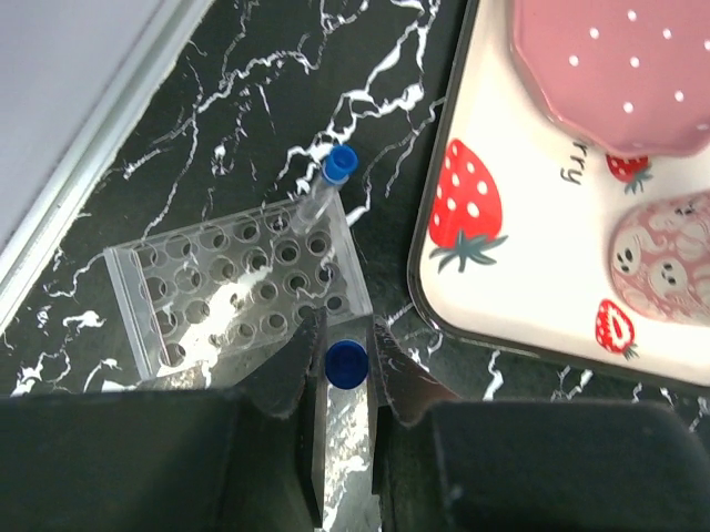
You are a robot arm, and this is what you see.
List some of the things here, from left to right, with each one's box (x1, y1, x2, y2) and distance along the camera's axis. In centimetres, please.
strawberry print tray: [408, 0, 710, 391], 29.4 cm
pink plate: [511, 0, 710, 157], 29.5 cm
pink patterned cup: [609, 191, 710, 325], 25.4 cm

